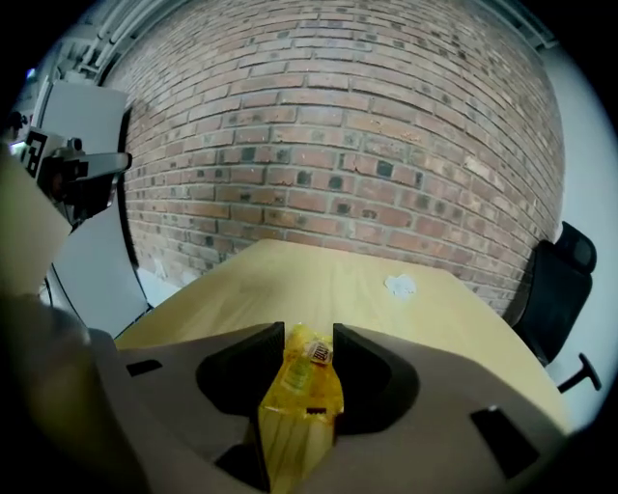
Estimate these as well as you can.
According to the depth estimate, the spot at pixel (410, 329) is 0.166 m from the camera.
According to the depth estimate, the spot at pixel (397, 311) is 0.200 m from the camera.
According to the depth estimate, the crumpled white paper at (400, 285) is 0.248 m from the camera.
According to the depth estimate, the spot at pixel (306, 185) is 0.373 m from the camera.
